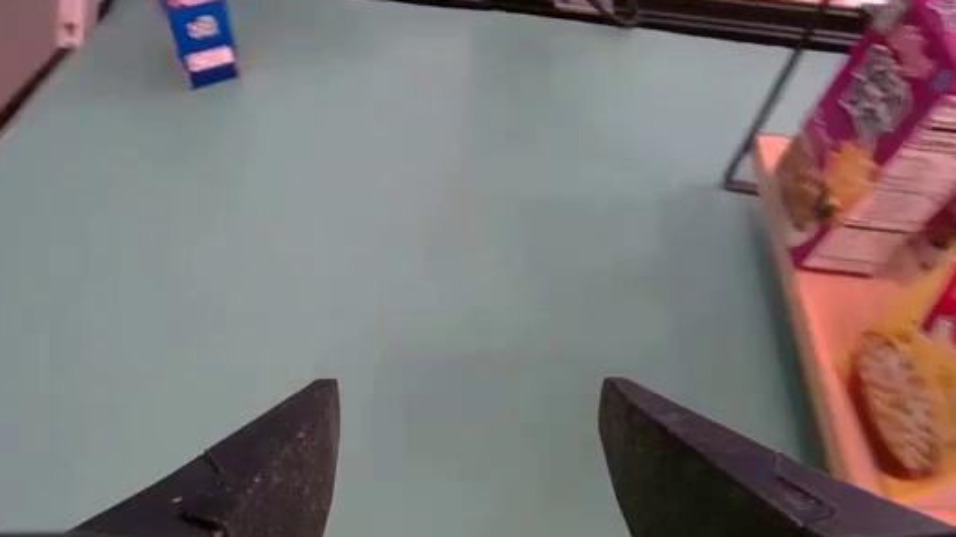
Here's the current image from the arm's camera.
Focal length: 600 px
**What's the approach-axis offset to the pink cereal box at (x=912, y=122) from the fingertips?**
16.8 centimetres

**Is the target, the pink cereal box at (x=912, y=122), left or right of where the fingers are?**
right

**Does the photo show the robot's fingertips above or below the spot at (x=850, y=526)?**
above

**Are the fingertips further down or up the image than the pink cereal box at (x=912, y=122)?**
down

